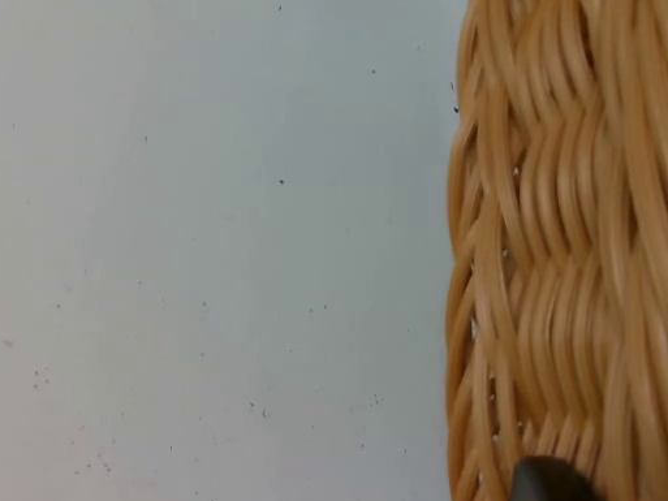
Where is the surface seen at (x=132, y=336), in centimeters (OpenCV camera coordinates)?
(-6.1, 2.6, 23.9)

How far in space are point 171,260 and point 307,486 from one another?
0.080m

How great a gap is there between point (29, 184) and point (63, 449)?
0.269 ft

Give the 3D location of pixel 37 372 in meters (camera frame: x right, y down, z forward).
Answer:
(-0.090, 0.037, 0.238)

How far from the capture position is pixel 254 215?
24.8 cm

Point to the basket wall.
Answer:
[577,255]

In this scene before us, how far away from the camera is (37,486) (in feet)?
0.769

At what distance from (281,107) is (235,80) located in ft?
0.056

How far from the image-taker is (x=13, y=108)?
24.9 cm

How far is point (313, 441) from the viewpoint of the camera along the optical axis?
0.784 feet

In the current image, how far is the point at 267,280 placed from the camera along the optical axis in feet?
0.803

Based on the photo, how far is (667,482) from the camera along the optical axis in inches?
4.39

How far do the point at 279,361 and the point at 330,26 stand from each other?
10.8cm

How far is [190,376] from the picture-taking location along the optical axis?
0.783 feet

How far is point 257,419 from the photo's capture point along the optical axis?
23.9 centimetres
